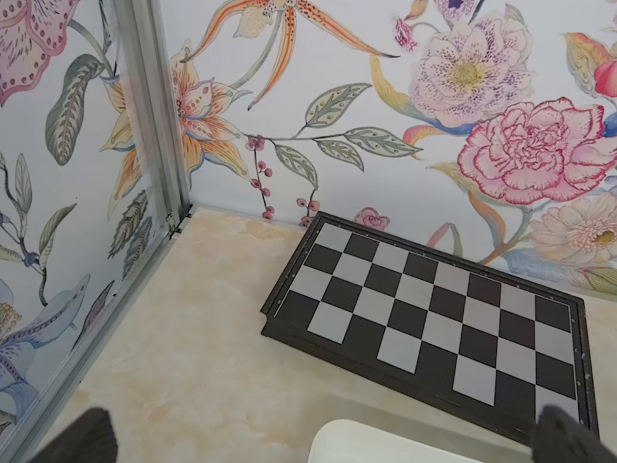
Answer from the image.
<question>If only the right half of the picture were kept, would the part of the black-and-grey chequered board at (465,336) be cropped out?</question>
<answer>no</answer>
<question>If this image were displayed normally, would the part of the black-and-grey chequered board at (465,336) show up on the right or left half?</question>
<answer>right</answer>
